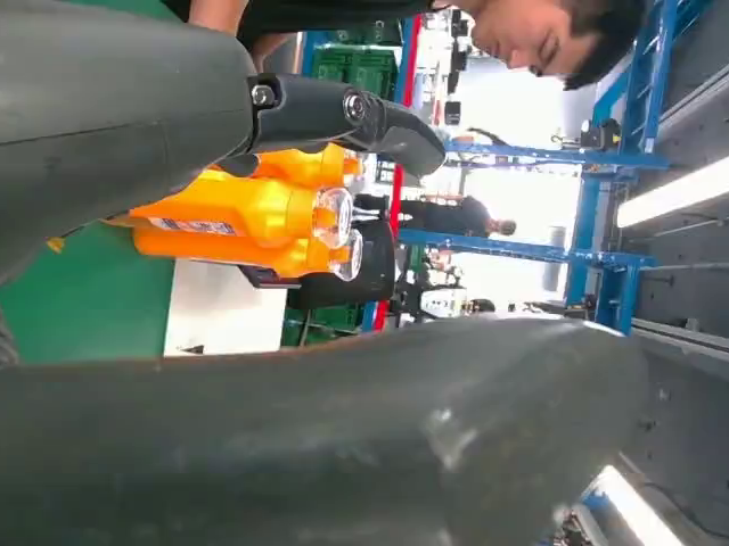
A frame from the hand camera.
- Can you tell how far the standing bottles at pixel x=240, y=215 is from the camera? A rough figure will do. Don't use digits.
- forty-seven centimetres
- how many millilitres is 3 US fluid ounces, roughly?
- 3 US fluid ounces is about 89 millilitres.
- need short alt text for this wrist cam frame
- Sideways view past dark gripper fingers of orange bottles with clear caps on a green surface, with a person and blue metal framing in a workshop behind.
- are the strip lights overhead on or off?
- The strip lights are on.
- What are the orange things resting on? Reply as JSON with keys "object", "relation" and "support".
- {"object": "orange bottles", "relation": "on", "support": "green surface"}
